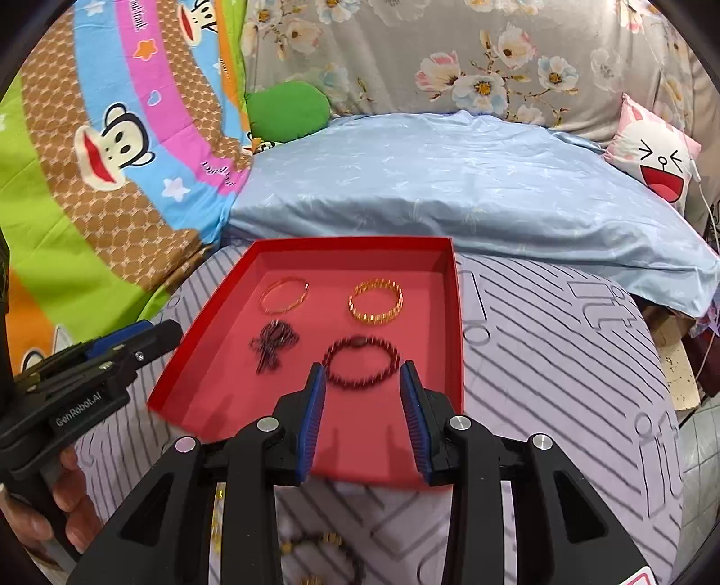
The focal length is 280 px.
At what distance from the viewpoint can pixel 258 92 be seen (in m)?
0.798

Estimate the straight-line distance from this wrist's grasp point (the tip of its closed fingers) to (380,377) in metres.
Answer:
0.098

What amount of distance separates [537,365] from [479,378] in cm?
5.8

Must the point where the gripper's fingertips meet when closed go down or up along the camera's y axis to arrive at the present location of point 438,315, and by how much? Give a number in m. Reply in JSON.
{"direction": "up", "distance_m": 0.024}

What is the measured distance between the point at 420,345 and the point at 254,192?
1.478ft

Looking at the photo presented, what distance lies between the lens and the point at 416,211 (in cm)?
39.5

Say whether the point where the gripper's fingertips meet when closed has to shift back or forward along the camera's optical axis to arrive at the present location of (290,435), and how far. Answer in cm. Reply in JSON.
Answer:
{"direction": "back", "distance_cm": 5.3}

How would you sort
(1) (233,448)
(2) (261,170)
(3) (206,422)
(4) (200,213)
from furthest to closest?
(2) (261,170) → (4) (200,213) → (3) (206,422) → (1) (233,448)

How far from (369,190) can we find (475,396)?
0.351 metres

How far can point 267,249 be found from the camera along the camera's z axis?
33.5 cm

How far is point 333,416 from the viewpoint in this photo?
0.207 m

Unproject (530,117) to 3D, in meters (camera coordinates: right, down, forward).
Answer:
(0.669, -0.736, 0.769)

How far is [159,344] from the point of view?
0.127 meters

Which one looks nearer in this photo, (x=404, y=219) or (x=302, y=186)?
(x=404, y=219)

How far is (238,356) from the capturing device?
0.262m

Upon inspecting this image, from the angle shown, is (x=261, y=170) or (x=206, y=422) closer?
(x=206, y=422)

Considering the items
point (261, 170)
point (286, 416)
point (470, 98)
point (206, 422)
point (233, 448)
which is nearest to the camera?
point (233, 448)

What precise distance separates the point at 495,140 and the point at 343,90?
64.5 cm

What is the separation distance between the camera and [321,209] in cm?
43.3

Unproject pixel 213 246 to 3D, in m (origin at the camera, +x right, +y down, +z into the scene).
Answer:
(-0.282, -0.108, 0.472)

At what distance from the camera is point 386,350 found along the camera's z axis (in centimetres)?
24.7

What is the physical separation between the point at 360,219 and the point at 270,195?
7.08 inches

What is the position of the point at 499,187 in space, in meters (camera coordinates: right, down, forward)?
(0.236, -0.198, 0.406)

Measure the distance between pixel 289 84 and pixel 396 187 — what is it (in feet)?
2.849

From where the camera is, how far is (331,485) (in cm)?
16.7

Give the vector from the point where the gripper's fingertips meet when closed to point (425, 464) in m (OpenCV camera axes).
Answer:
(0.017, 0.009, -0.062)

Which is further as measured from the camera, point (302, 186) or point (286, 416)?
point (302, 186)
